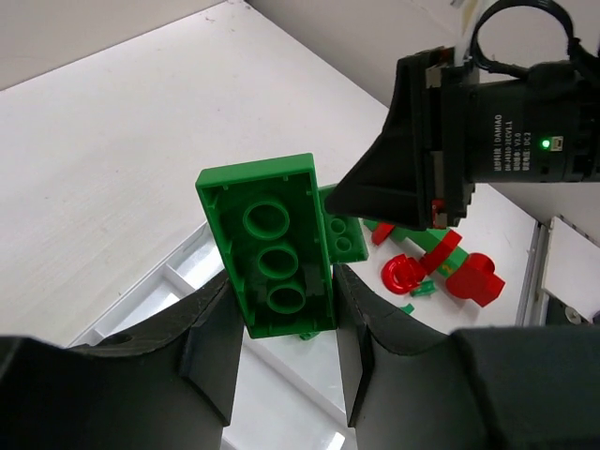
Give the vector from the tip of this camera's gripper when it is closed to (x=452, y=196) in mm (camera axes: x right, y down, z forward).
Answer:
(89, -35, 54)

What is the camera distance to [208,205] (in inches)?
4.04

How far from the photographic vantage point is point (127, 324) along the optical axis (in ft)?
1.104

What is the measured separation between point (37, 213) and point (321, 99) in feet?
1.446

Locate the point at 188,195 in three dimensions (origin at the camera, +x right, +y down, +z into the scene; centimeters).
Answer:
(-13.6, -4.1, 43.7)

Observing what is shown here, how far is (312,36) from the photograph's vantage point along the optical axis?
71.6cm

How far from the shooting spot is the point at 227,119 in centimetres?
52.0

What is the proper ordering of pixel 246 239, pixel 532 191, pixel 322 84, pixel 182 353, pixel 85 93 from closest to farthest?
pixel 182 353
pixel 246 239
pixel 85 93
pixel 322 84
pixel 532 191

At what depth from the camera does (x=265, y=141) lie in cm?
52.7

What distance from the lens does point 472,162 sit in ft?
0.655

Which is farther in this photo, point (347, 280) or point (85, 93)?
point (85, 93)

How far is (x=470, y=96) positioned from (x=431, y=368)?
185mm

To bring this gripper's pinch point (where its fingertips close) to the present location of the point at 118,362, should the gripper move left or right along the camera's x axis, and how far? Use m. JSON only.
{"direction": "left", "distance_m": 0.018}

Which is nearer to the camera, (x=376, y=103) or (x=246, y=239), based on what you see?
(x=246, y=239)

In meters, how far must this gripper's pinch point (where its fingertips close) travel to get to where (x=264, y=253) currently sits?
0.031

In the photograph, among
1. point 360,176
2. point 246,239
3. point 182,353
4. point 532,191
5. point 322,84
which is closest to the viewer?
point 182,353

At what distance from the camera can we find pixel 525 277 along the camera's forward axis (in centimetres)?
58.4

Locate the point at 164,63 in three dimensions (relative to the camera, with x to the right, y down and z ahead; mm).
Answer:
(-202, -244, 531)

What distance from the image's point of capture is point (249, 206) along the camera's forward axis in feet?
0.338

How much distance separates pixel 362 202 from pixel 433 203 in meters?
0.053

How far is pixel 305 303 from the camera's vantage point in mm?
132

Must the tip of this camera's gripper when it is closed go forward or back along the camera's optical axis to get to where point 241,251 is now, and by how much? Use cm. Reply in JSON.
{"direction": "back", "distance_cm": 3.2}

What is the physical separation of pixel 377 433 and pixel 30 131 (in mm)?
484

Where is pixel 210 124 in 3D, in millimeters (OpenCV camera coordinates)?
(-127, -146, 505)

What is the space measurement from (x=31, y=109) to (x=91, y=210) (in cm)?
15.1

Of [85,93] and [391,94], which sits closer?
[85,93]

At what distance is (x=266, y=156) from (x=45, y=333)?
0.326 metres
